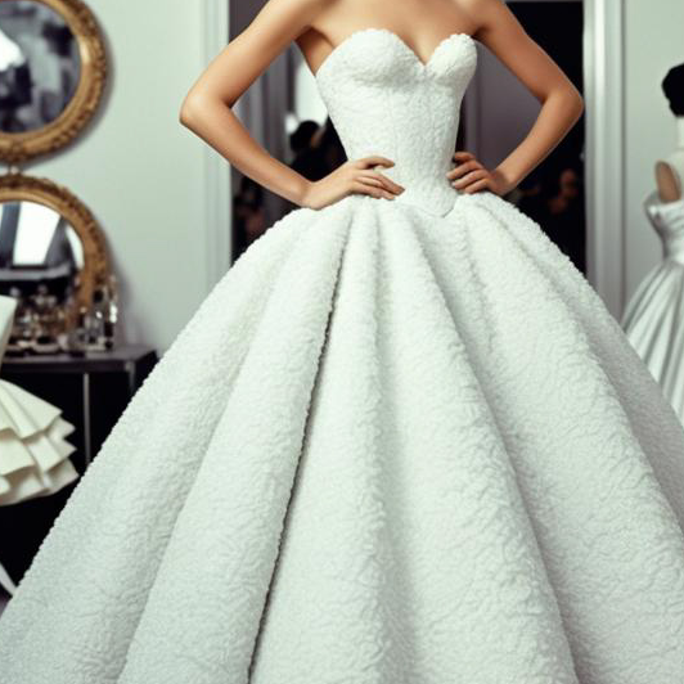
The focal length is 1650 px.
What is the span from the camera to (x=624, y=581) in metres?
3.78

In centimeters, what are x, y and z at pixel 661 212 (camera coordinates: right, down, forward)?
(125, -51, 642)

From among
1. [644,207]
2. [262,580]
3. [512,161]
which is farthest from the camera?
[644,207]

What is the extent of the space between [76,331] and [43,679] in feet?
9.46

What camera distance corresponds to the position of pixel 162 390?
407cm

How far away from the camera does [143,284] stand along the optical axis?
691 centimetres

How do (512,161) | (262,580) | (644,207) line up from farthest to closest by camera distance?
(644,207) → (512,161) → (262,580)

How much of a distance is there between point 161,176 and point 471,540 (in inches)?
141

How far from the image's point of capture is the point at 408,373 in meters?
3.83

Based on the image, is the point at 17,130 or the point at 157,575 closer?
the point at 157,575

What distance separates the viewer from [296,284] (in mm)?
3938

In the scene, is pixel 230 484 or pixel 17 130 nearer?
pixel 230 484

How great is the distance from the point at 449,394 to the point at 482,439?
0.13 meters

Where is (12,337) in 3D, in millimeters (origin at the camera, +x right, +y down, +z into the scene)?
(-1306, -20, 6629)

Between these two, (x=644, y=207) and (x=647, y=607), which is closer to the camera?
(x=647, y=607)

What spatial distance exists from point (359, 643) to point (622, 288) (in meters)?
3.60

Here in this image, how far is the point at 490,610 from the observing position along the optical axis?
141 inches

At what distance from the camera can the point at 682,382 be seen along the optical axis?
6265mm

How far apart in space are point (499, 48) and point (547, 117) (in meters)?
0.23

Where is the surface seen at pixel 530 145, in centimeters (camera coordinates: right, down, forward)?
(52, -54, 449)

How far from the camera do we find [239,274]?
4.07 metres

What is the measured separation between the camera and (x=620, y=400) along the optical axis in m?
4.07

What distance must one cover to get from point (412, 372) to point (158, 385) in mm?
667
